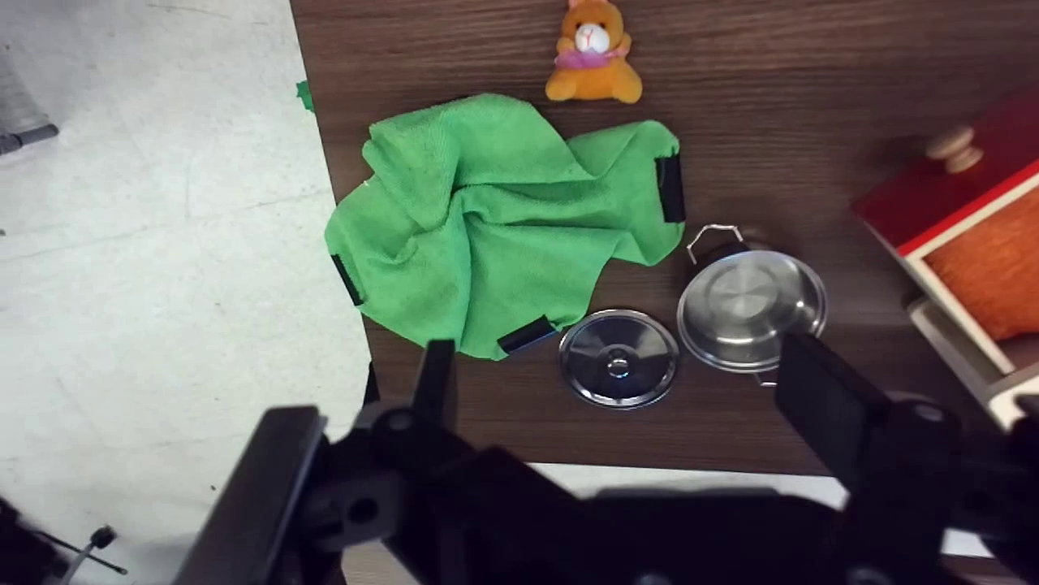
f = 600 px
To grasp the lid, the gripper must open about 9.6 centimetres.
The lid lies at roughly 48.2 centimetres from the camera.
